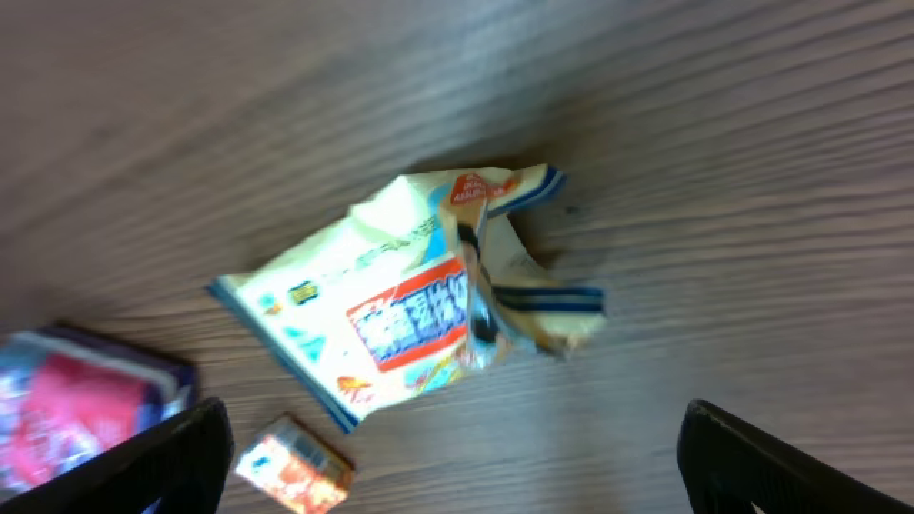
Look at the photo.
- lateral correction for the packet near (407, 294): left
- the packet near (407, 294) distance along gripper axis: 14.6 cm
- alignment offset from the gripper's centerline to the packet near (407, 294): left by 2.5 cm and down by 5.2 cm
